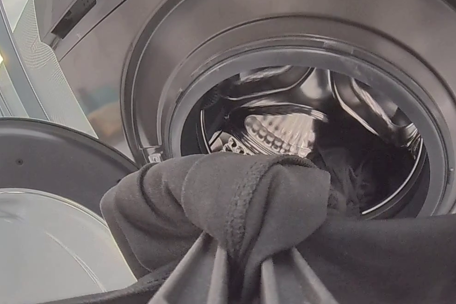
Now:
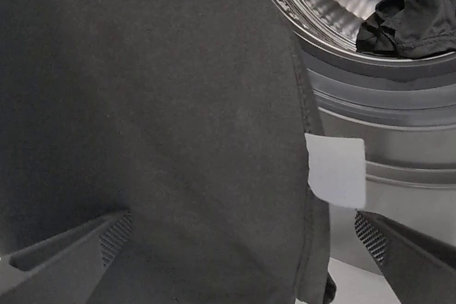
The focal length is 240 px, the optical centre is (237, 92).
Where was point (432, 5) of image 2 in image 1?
[342, 188]
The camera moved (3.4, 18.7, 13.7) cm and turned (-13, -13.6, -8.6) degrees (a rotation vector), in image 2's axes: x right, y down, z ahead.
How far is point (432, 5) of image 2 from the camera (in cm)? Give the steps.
Same point in image 1: (342, 188)
Lens distortion: too large to triangulate
Estimated depth ≈ 18.4 cm
